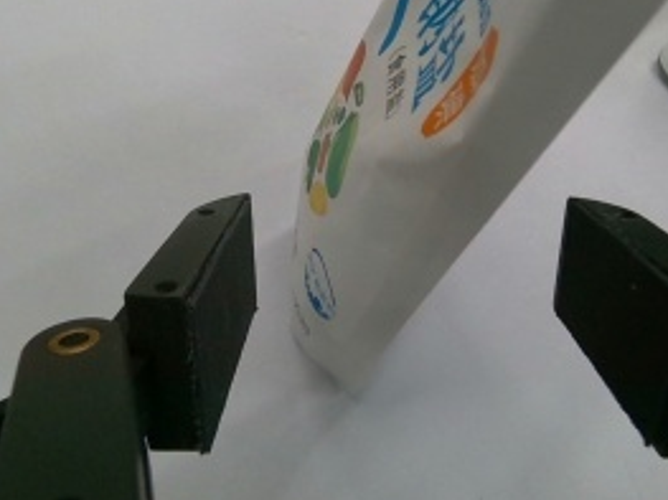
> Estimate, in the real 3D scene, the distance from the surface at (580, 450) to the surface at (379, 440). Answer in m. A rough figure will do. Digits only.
0.06
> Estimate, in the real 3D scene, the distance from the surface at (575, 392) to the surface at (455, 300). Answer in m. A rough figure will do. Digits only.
0.05
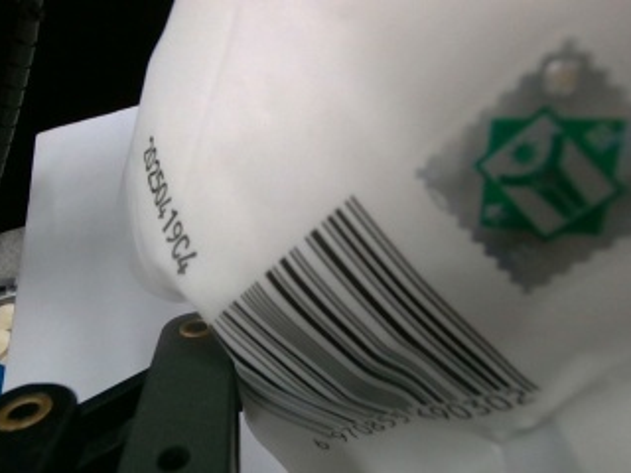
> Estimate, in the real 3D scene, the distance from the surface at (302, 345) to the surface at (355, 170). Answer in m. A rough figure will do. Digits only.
0.03
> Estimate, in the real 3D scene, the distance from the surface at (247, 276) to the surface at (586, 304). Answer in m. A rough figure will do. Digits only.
0.05
